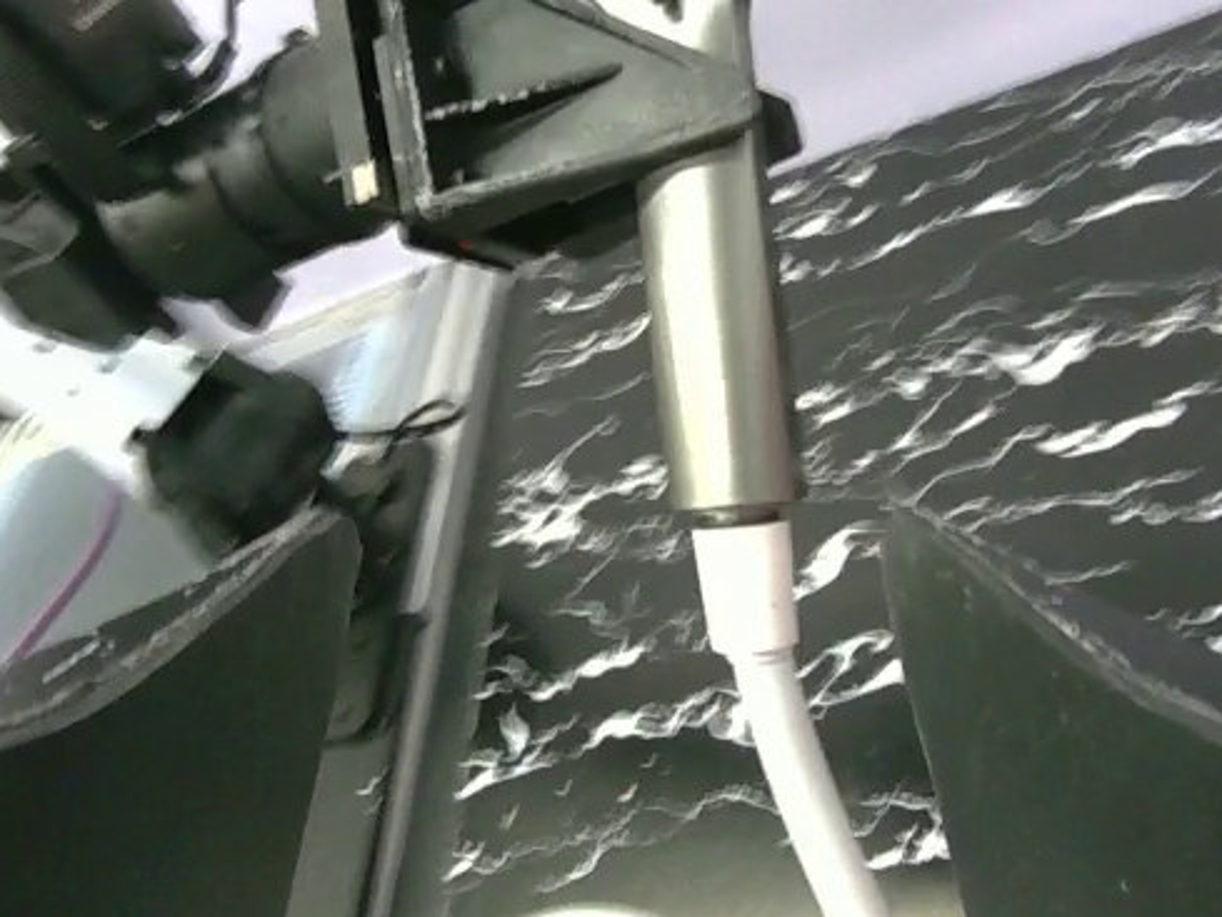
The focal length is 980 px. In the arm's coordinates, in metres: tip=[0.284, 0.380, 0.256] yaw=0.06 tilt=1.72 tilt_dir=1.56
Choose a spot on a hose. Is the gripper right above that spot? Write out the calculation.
Hose: at (743, 560)
Spot straight below the gripper: (819, 839)
Gap right in the picture ≈ 0.003 m
Gap up in the picture ≈ 0.042 m
Picture right, in the arm's axes = (cos(yaw), sin(yaw)) = (cos(0.06), sin(0.06)) = (0.998, 0.060)
Picture up, in the arm's axes = (-sin(yaw), cos(yaw)) = (-0.060, 0.998)
Move = gap right · picture right + gap up · picture up = 0.003 · (0.998, 0.060) + 0.042 · (-0.060, 0.998) = (0.000, 0.042) m
Goal = tip + move = (0.284, 0.380) + (0.000, 0.042) = (0.284, 0.422) m
Distance to move = √(0.000² + 0.042²) = 0.042 m
Lined up (within 0.02 m)? 0.042 ≥ 0.02, so no
